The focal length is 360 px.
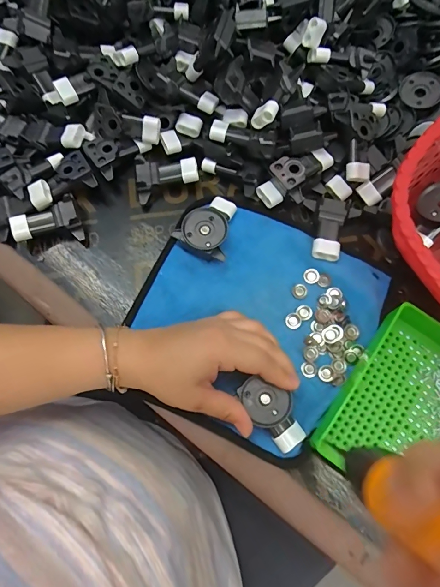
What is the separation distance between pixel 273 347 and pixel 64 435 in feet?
0.652

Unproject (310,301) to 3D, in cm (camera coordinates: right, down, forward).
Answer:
(8.6, 0.7, 34.7)

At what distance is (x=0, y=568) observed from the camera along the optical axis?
0.197 m

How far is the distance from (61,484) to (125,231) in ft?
0.756

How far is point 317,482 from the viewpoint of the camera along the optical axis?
304 mm

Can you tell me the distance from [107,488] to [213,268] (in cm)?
20.8

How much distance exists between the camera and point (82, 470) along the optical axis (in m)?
0.295

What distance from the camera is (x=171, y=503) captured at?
31.3cm

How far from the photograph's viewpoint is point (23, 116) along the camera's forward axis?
1.263ft

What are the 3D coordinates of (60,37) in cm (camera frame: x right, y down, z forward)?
(-16.6, -26.8, 38.1)

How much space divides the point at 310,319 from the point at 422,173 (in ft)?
0.552

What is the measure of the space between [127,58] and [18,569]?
1.375ft

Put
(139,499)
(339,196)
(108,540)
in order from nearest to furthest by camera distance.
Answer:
(108,540) < (139,499) < (339,196)

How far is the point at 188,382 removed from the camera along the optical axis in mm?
272

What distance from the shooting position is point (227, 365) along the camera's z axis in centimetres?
27.5

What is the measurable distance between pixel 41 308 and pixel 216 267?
0.170 meters

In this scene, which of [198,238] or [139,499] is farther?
[198,238]

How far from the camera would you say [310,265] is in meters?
0.357

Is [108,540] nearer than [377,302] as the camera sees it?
Yes

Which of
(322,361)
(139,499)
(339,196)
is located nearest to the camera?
(139,499)

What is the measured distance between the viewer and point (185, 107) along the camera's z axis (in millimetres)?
373

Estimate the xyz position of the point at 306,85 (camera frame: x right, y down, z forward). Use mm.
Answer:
(95, -226, 396)

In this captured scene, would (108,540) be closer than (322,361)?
Yes
